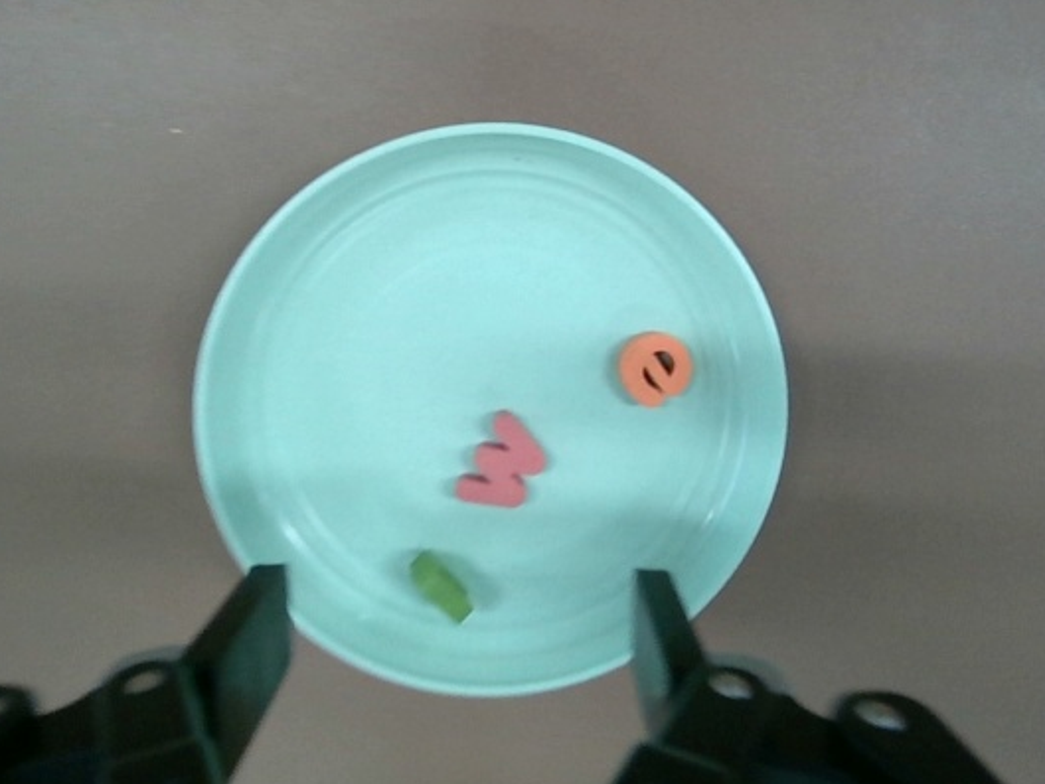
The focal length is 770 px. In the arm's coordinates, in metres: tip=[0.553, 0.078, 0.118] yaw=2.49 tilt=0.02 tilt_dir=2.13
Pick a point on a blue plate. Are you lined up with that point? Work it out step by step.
Blue plate: at (465, 275)
Spot straight below the gripper: (477, 449)
Gap right in the picture ≈ -0.003 m
Gap up in the picture ≈ 0.063 m
Picture right, in the arm's axes = (cos(yaw), sin(yaw)) = (cos(2.49), sin(2.49)) = (-0.795, 0.606)
Picture up, in the arm's axes = (-sin(yaw), cos(yaw)) = (-0.606, -0.795)
Move = gap right * picture right + gap up * picture up = -0.003 * (-0.795, 0.606) + 0.063 * (-0.606, -0.795) = (-0.036, -0.052) m
New position = tip + move = (0.553, 0.078) + (-0.036, -0.052) = (0.517, 0.026) m
Distance to move = sqrt((-0.036)^2 + (-0.052)^2) = 0.063 m
Lined up (within 0.02 m)? 0.063 >= 0.02, so no
